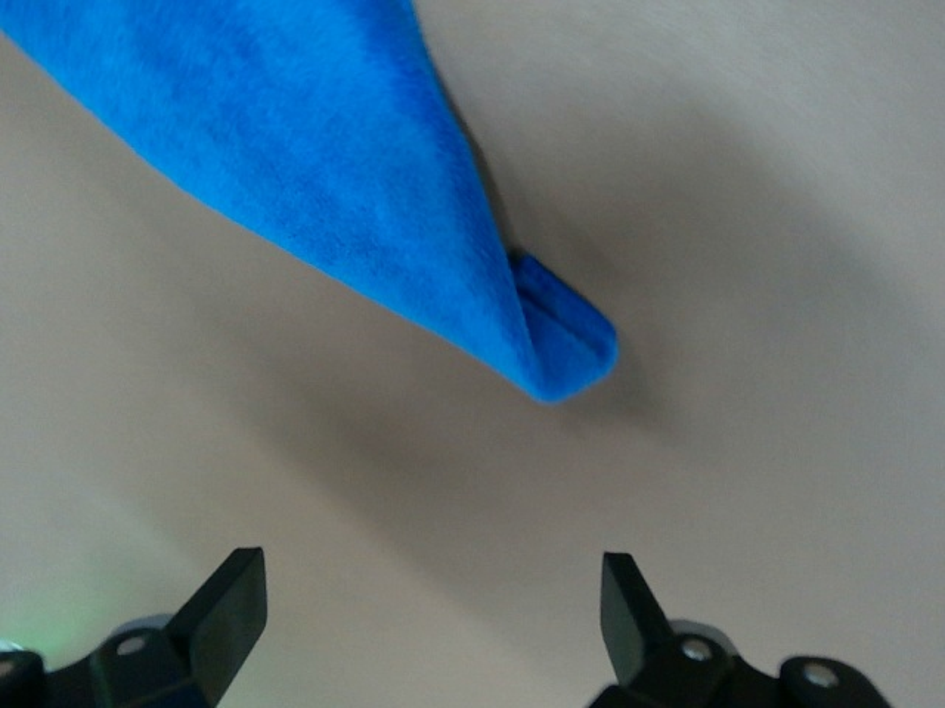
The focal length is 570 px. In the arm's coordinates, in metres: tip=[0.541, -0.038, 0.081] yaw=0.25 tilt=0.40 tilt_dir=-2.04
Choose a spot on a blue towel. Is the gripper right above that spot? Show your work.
Blue towel: at (297, 114)
Where the gripper would land: (502, 421)
Offset right in the image ≈ -0.068 m
Offset up in the image ≈ 0.119 m
Image right, in the arm's axes = (cos(yaw), sin(yaw)) = (cos(0.25), sin(0.25)) = (0.969, 0.247)
Image up, in the arm's axes = (-sin(yaw), cos(yaw)) = (-0.247, 0.969)
Move = offset right × image right + offset up × image up = -0.068 × (0.969, 0.247) + 0.119 × (-0.247, 0.969) = (-0.095, 0.099) m
Goal = tip + move = (0.541, -0.038) + (-0.095, 0.099) = (0.446, 0.061) m
Length of the move = √((-0.095)² + 0.099²) = 0.137 m
Lined up (within 0.02 m)? 0.137 ≥ 0.02, so no
